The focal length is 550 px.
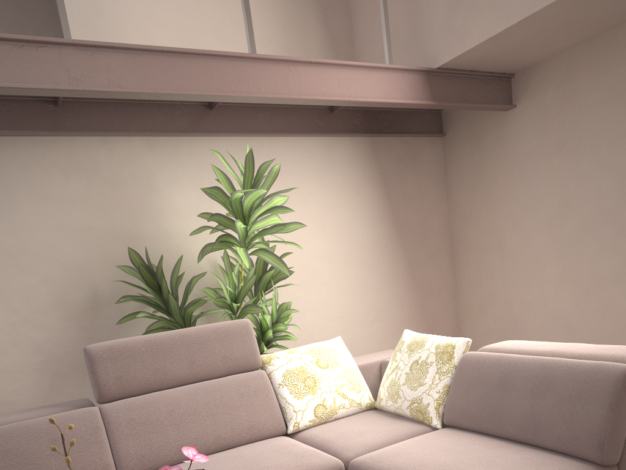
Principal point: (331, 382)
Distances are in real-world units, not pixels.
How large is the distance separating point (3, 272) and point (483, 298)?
3.26 metres

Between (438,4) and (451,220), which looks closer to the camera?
(438,4)

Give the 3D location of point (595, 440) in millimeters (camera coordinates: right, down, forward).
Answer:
(878, 190, 1848)

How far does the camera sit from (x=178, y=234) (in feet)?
11.2

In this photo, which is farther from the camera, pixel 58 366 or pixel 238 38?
pixel 238 38

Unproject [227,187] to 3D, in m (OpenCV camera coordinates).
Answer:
(-0.55, -1.02, 2.90)

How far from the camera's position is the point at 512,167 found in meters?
3.86

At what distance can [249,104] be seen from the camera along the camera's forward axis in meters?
3.52

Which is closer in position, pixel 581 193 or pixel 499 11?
pixel 499 11

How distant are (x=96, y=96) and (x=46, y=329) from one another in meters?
1.27

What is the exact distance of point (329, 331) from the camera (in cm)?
403

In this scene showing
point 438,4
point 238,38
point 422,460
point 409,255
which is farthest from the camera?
point 409,255

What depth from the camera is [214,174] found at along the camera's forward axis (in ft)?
11.4

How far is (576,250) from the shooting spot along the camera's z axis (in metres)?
3.57

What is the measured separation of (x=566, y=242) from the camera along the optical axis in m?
3.62

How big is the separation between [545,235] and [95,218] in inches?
112

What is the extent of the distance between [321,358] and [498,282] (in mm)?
1987

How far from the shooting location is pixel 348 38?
13.0 feet

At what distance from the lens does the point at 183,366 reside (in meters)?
2.57

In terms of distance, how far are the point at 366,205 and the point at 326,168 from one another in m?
0.41

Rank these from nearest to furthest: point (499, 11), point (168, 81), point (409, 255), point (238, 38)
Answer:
point (168, 81) < point (499, 11) < point (238, 38) < point (409, 255)

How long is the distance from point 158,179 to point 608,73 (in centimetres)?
268

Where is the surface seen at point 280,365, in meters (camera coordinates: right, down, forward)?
(-0.26, -0.09, 2.77)
